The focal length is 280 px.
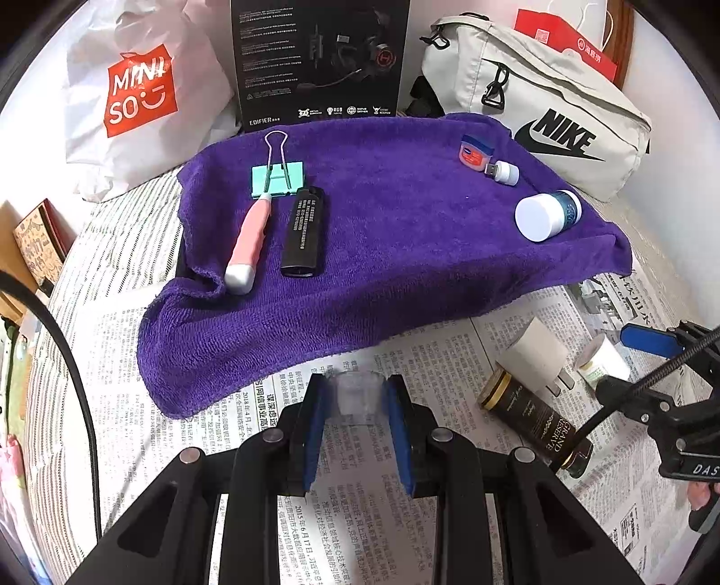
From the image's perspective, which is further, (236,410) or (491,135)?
(491,135)

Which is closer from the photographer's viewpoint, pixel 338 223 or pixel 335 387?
pixel 335 387

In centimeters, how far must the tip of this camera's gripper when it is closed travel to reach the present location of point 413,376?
2.9

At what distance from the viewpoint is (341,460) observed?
109 millimetres

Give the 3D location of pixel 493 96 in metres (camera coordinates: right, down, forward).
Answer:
(0.168, -0.262, 0.226)

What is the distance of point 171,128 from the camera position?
0.638 ft

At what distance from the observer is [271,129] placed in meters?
0.209

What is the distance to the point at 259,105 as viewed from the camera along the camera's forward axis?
0.261 meters

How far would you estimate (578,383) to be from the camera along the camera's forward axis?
0.126m

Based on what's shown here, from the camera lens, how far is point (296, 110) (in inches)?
11.03

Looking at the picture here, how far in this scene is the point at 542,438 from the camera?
102 mm

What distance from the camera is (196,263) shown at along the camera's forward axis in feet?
0.423

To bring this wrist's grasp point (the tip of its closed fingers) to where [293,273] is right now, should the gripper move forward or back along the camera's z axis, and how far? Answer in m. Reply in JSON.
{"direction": "forward", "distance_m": 0.021}

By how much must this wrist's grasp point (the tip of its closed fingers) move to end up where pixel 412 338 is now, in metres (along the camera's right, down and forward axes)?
(0.030, -0.021, 0.012)

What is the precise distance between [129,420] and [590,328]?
30.5cm

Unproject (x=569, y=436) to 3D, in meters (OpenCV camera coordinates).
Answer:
(0.111, 0.064, 0.099)

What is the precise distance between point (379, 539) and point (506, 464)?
64 millimetres

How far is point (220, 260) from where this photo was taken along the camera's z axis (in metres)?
0.150

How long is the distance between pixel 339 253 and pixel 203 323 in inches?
3.66

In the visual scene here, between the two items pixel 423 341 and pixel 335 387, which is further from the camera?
pixel 423 341

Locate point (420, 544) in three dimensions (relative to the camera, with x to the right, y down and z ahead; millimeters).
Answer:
(28, 100, 85)

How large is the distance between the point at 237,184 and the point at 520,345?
0.767 ft

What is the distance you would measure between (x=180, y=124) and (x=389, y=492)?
35.9cm

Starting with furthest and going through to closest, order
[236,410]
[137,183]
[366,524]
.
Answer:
[137,183]
[236,410]
[366,524]

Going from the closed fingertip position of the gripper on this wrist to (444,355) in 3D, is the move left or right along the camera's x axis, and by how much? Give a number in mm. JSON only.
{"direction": "right", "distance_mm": 47}

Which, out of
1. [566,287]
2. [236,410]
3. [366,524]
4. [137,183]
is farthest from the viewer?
[137,183]
